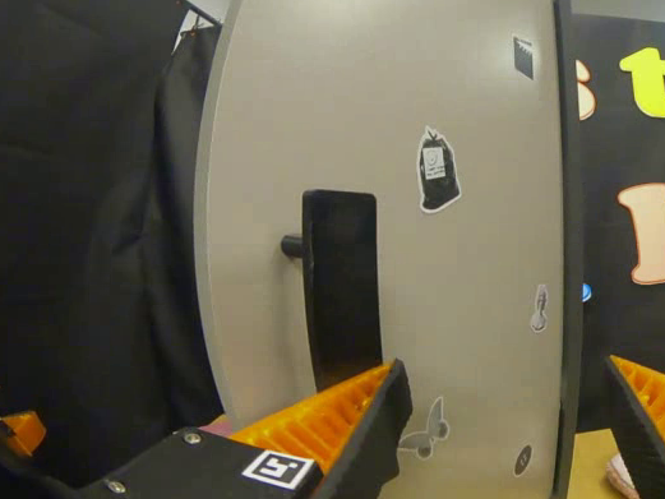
**Question:** What's the depth to point (x=576, y=32)? Measure in m. Leave out the unit.
**Answer:** 0.889

**Question:** Of point (x=637, y=10) and point (x=572, y=378), which lies nearer to the camera?
**Answer:** point (x=572, y=378)

**Question:** So how far away from us is point (x=647, y=58) in this picture? Measure in m. Leave out the unit.
**Answer:** 0.804

**Question:** Please report the distance between the lens and point (x=183, y=211). Measure in m. Leave out the unit.
**Answer:** 1.249

**Question:** is point (x=560, y=252) nearer to camera compared to point (x=614, y=3)
**Answer:** yes

**Question:** Distance between point (x=560, y=252) and point (x=637, y=10) please
Measure in m. Leave out the unit.
**Answer:** 2.471

